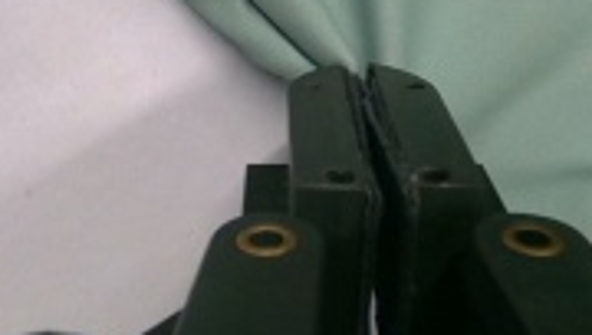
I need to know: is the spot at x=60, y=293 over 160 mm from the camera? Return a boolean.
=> false
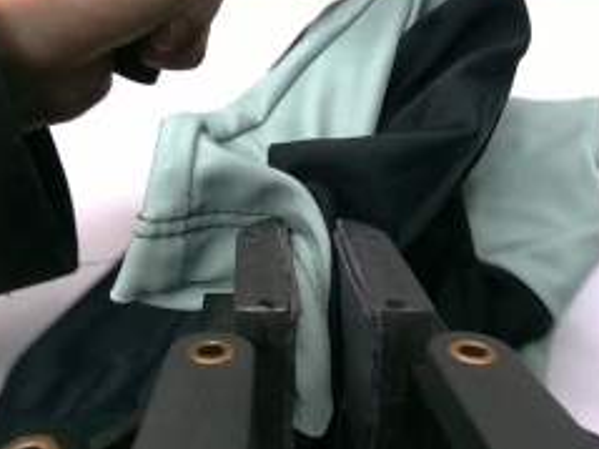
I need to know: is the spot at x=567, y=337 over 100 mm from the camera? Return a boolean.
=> true
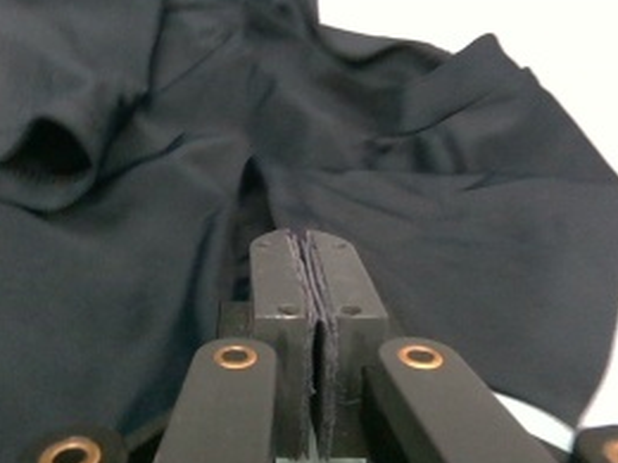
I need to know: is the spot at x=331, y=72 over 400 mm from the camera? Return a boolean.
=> false
